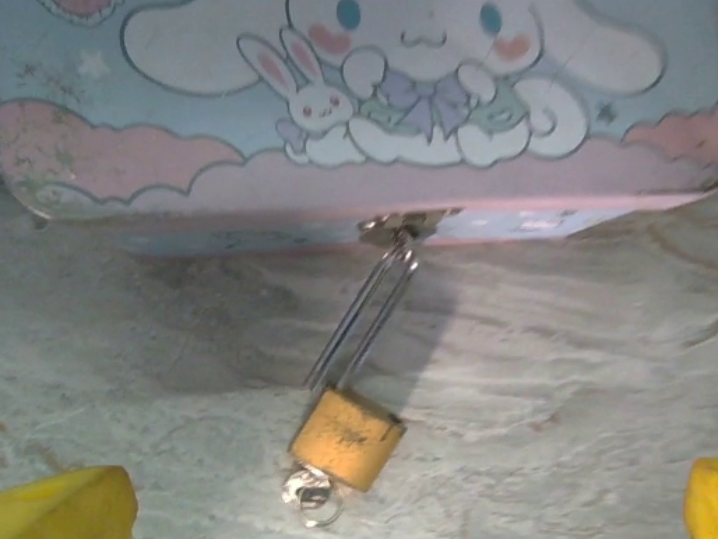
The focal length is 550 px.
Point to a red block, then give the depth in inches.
Not in the image.
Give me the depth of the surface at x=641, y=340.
About 8.3 inches.
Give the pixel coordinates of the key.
x=310, y=497
